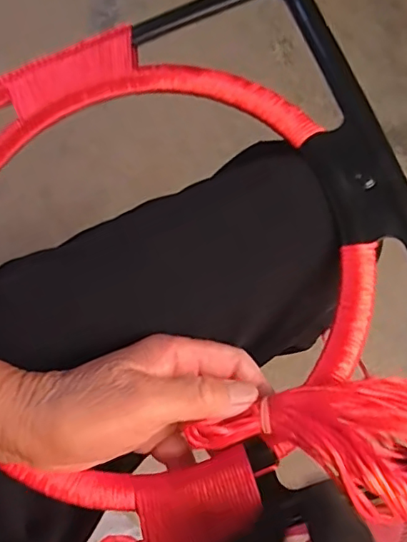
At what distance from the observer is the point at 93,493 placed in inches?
11.00

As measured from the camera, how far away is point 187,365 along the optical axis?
0.920 ft

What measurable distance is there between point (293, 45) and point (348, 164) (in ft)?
2.39

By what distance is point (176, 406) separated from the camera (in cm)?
25.4

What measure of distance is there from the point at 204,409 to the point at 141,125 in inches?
31.20

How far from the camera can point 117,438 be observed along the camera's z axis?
0.25 meters

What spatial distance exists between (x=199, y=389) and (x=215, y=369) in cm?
2.7

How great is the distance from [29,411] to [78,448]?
2.9 centimetres

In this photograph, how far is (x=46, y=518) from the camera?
32.7 centimetres

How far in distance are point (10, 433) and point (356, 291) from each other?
7.70 inches

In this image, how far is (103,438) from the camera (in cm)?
24.4

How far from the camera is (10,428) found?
0.24 meters

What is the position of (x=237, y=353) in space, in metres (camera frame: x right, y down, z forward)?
(0.018, 0.047, 0.297)

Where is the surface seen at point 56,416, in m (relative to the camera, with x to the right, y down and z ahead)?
(-0.069, 0.069, 0.243)

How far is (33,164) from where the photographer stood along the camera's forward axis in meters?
0.98

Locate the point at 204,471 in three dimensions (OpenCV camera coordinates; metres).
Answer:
(0.000, 0.108, 0.280)

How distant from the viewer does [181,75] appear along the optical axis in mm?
360

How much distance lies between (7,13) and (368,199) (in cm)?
107.0
